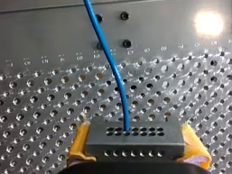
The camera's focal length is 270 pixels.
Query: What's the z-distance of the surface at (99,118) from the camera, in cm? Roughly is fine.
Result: 34 centimeters.
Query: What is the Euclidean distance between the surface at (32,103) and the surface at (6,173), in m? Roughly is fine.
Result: It's about 0.10 meters.
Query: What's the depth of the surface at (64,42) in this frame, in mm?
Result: The surface at (64,42) sits about 316 millimeters away.
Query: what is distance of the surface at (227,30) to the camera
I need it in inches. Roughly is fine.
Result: I'd estimate 12 inches.
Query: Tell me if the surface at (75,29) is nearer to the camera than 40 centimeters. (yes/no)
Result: Yes.
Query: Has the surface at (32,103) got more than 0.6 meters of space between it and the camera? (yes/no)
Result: No.
